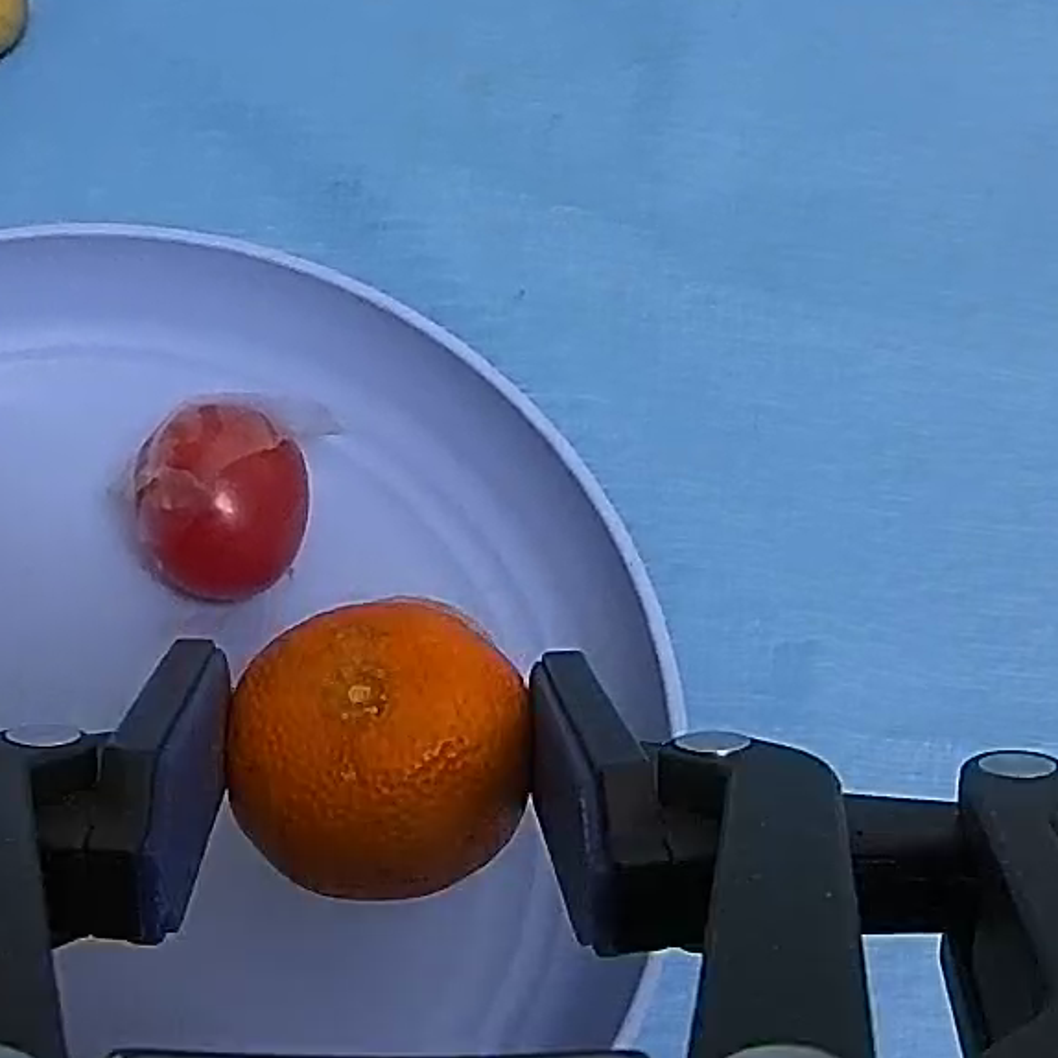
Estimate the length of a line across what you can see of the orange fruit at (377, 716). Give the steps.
Actual span ≈ 3.1 cm
Endpoints: (377, 601), (377, 900)
Apparent span = 900 - 601 = 299 px
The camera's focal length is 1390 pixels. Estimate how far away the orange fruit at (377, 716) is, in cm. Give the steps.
Depth = focal length × actual span / apparent span = 1390 × 3.1 / 299 = 14.4 cm
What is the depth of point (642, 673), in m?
0.202
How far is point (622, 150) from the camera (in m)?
0.301
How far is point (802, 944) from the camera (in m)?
0.069
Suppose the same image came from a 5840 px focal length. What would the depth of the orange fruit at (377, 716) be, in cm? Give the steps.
Depth = focal length × actual span / apparent span = 5840 × 3.1 / 299 = 60.5 cm
